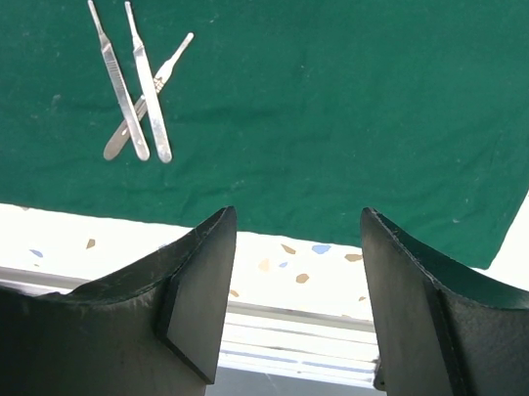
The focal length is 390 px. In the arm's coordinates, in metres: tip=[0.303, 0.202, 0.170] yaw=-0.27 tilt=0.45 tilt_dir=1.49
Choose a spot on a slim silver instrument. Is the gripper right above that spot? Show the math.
Slim silver instrument: pixel (110, 57)
Spot straight below the gripper: (318, 108)
Gap right in the picture ≈ -0.157 m
Gap up in the picture ≈ 0.035 m
Picture right, in the arm's axes = (cos(yaw), sin(yaw)) = (cos(-0.27), sin(-0.27)) = (0.964, -0.267)
Picture up, in the arm's axes = (-sin(yaw), cos(yaw)) = (0.267, 0.964)
Move = gap right * picture right + gap up * picture up = -0.157 * (0.964, -0.267) + 0.035 * (0.267, 0.964) = (-0.142, 0.076) m
New position = tip + move = (0.303, 0.202) + (-0.142, 0.076) = (0.161, 0.278) m
Distance to move = sqrt((-0.142)^2 + 0.076^2) = 0.161 m
Lined up (within 0.02 m)? 0.161 >= 0.02, so no
